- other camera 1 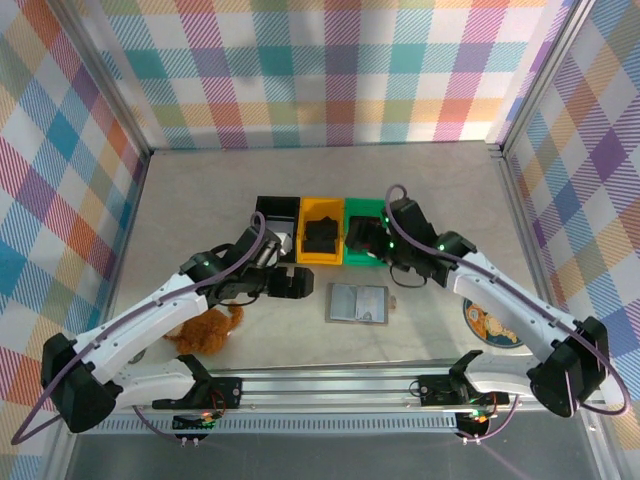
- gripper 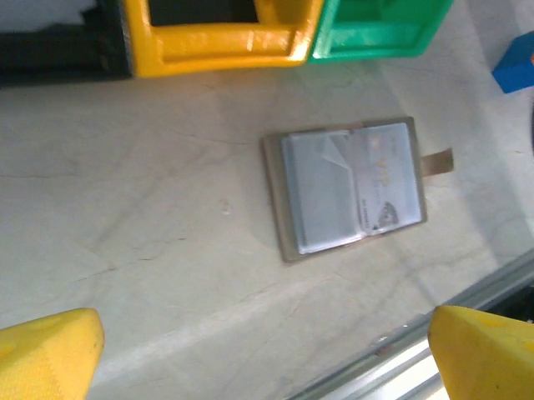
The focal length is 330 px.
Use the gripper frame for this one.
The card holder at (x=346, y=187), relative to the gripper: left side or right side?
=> right
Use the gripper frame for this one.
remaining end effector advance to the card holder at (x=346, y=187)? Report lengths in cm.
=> 18
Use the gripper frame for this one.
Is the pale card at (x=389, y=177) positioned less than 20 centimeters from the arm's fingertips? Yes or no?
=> No
